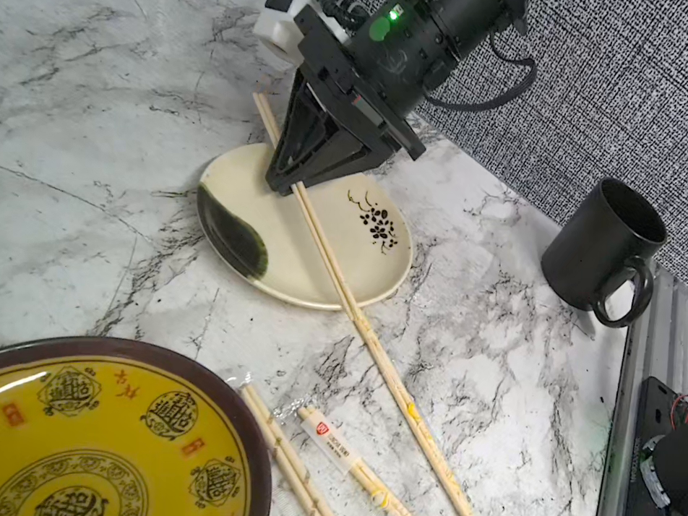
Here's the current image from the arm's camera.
Question: Depth ordering question: the spot at pixel (569,242) in front of the spot at pixel (11,485) relative to the camera?
Answer: No

Question: Report the point-to-point distance between the spot at pixel (654,82) and the spot at pixel (11,485). Measure in centimeters. Round it. Answer in a sentence.
Answer: The direct distance between the spot at pixel (654,82) and the spot at pixel (11,485) works out to 57 cm.

Question: Now determine: the spot at pixel (365,122) or the spot at pixel (478,142), which is farther from the camera? Answer in a sentence.
Answer: Of the pair the spot at pixel (365,122) and the spot at pixel (478,142), the one farther out is the spot at pixel (478,142).

